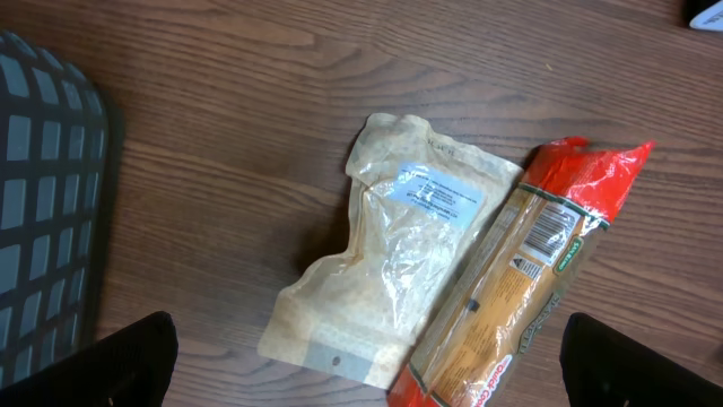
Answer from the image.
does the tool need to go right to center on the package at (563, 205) yep
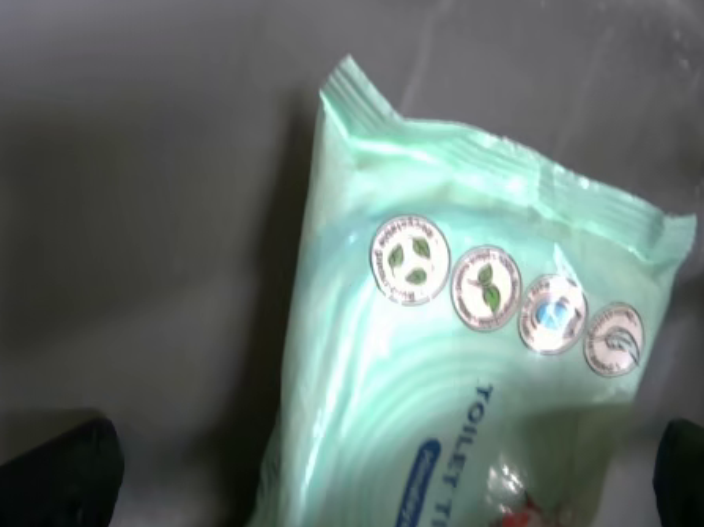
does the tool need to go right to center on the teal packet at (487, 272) yep
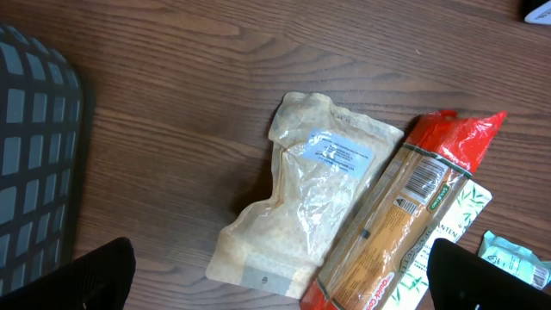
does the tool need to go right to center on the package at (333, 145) yep
